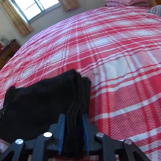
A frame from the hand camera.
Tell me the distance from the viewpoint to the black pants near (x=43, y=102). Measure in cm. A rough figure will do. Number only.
16
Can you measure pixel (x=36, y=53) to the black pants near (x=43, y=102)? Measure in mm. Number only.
435
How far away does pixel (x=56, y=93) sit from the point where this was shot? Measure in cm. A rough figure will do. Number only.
15
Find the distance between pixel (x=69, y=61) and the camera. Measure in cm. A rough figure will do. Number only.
27
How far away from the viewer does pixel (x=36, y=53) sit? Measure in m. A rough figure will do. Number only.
0.50
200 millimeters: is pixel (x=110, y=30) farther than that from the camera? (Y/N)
Y
